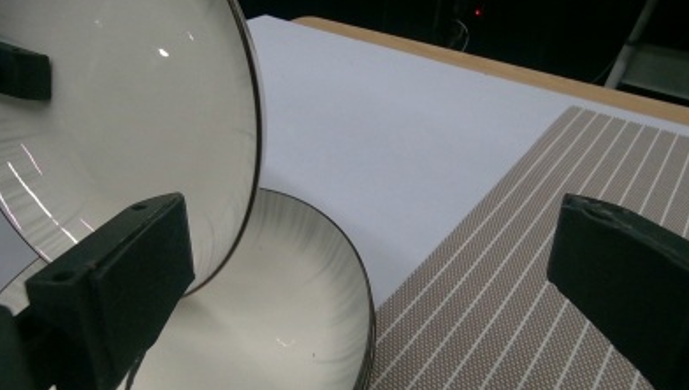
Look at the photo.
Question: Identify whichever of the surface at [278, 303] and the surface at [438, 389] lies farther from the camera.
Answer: The surface at [278, 303]

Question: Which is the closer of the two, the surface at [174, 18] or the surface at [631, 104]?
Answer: The surface at [174, 18]

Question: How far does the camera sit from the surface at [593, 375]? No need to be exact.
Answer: 18 centimetres

